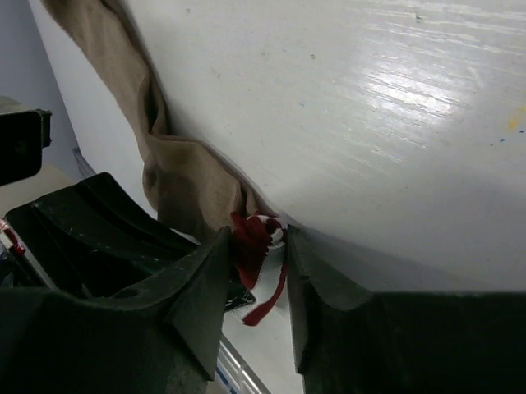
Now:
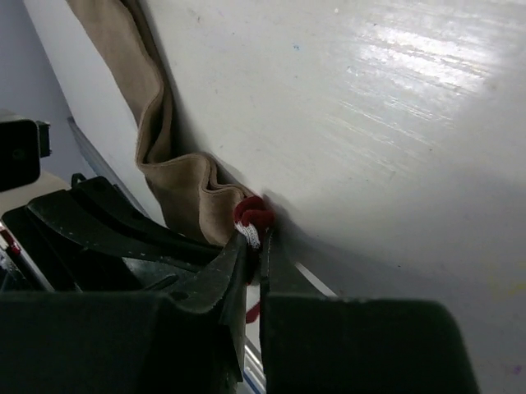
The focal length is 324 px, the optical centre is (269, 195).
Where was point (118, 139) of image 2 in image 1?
[127, 170]
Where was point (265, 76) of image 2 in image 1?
[273, 125]
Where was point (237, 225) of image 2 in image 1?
moved
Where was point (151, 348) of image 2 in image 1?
on the gripper
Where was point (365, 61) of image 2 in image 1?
[355, 119]
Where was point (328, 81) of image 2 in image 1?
[326, 132]
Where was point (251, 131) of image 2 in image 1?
[260, 168]
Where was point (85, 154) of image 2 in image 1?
hidden
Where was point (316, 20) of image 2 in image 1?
[316, 86]
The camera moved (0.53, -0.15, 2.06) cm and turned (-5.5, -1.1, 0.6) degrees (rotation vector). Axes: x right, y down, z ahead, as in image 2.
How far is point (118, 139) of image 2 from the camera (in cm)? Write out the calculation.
Match in image 1: (127, 170)
Lens distortion: small
Corrected for the turn = (127, 170) rotated by (5.5, 1.1, -0.6) degrees = (132, 140)
Parallax in x = 132 - 118 = 14 px
Pixels from centre = 132 - 269 = -137 px
Depth = (focal length × move right - pixels from centre × move ahead) / parallax = (324 × 0.53 - (-137) × 2.06) / 14 = (171.72 - (-282.22)) / 14 = 453.94 / 14 = 32.4 cm
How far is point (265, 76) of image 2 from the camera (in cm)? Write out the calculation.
Match in image 1: (273, 125)
Lens distortion: small
Corrected for the turn = (273, 125) rotated by (5.5, 1.1, -0.6) degrees = (278, 92)
Parallax in y = 92 - 76 = 16 px
Pixels from centre = 92 - 195 = -103 px
Depth = (focal length × move down - pixels from centre × move ahead) / parallax = (324 × (-0.15) - (-103) × 2.06) / 16 = (-48.6 - (-212.18)) / 16 = 163.58 / 16 = 10.2 cm
